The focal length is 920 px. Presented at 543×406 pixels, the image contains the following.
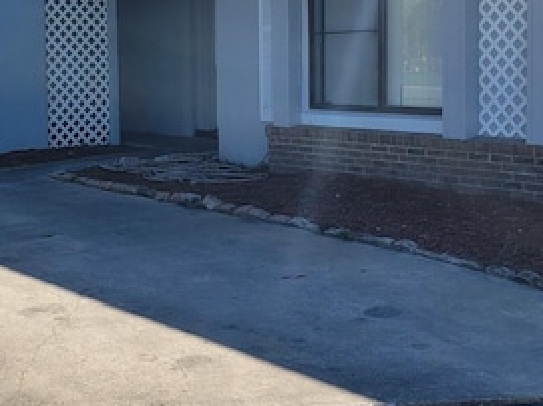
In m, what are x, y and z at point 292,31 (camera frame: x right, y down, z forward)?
(0.23, -1.89, 9.96)

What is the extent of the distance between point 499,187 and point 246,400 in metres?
4.83

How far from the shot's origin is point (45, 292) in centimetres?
605

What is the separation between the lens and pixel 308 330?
17.2 ft

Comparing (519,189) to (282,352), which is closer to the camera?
(282,352)

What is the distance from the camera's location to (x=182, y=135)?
15260mm

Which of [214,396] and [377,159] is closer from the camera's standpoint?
[214,396]

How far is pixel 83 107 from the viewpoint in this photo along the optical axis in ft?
44.1

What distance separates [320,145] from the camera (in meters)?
9.96

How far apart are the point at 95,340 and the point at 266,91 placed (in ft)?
19.2

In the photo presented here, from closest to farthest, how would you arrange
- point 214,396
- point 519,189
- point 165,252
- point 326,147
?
point 214,396 < point 165,252 < point 519,189 < point 326,147

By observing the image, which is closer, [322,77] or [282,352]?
[282,352]

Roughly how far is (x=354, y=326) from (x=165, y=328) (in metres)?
1.07

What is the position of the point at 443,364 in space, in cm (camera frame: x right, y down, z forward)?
(86, 80, 472)

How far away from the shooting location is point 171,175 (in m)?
10.3

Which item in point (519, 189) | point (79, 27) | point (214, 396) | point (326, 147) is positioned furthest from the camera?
point (79, 27)

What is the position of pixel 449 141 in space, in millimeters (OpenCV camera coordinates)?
(1698, -585, 8720)

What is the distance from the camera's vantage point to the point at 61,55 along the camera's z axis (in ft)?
42.6

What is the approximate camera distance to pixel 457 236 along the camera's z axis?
23.7 feet

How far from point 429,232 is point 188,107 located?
8.46 m

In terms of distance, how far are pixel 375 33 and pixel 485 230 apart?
2978mm

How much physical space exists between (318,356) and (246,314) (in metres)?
0.81

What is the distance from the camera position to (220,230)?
7771mm
